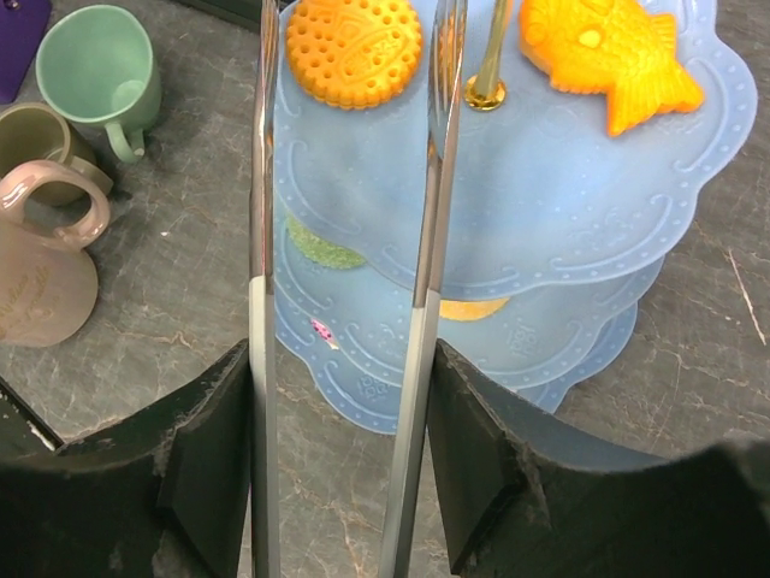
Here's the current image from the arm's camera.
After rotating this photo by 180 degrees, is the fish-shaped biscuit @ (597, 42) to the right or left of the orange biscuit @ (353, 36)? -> Left
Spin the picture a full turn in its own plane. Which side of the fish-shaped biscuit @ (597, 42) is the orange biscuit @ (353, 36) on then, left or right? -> Left
